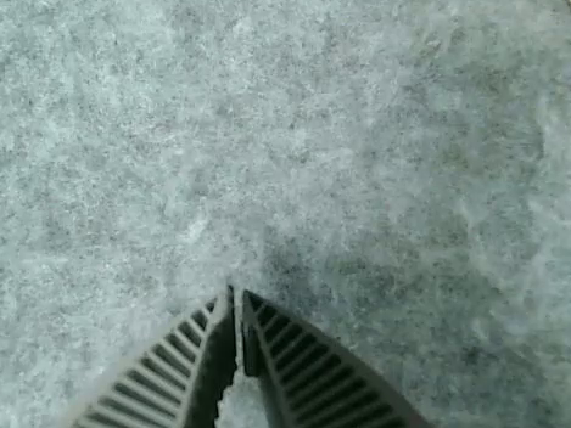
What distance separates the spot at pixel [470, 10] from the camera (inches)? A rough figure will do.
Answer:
Around 6 inches.
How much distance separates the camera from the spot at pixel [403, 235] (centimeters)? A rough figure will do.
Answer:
Around 14 centimeters.
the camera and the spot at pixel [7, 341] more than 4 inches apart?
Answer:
Yes.
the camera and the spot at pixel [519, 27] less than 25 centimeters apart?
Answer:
Yes.
